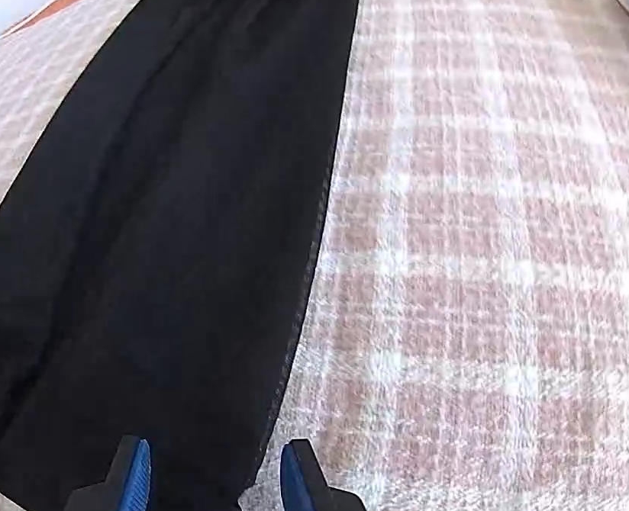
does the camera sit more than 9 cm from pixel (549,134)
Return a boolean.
True
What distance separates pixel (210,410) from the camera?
The distance from the camera to pixel (210,410) is 14.9 cm.
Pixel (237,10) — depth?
The distance between the lens and pixel (237,10) is 31.4 cm.
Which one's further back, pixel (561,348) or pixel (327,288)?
Measured from the camera, the farther of pixel (561,348) and pixel (327,288) is pixel (327,288).
